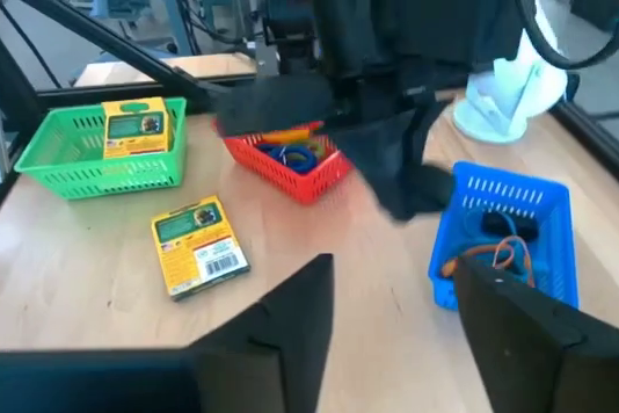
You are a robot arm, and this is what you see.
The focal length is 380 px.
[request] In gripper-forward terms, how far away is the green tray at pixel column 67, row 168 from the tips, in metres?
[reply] 0.276 metres
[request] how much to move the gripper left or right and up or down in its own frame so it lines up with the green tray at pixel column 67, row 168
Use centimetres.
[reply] 31.5 centimetres to the left; 4.3 centimetres down
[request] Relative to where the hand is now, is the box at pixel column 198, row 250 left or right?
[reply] left
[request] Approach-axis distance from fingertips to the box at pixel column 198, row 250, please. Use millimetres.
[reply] 230 millimetres
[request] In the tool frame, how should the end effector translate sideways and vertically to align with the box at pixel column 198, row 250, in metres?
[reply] 0.171 metres to the left; 0.112 metres down
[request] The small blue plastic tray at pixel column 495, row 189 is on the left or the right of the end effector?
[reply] right
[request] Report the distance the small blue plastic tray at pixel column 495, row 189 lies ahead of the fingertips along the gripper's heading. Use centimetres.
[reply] 28.0 centimetres
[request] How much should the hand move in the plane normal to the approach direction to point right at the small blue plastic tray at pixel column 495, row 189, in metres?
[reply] 0.127 metres to the right; 0.066 metres down
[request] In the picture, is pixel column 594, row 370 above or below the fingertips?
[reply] below
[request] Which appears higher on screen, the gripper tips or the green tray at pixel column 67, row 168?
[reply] the green tray at pixel column 67, row 168
